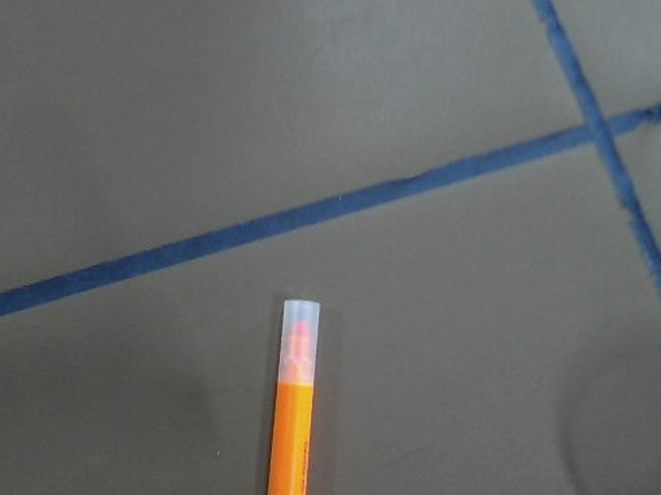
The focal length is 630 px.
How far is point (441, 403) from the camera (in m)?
0.276
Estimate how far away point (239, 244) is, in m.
0.285
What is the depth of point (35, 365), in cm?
26.9
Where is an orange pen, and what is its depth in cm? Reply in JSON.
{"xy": [292, 460], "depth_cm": 26.0}
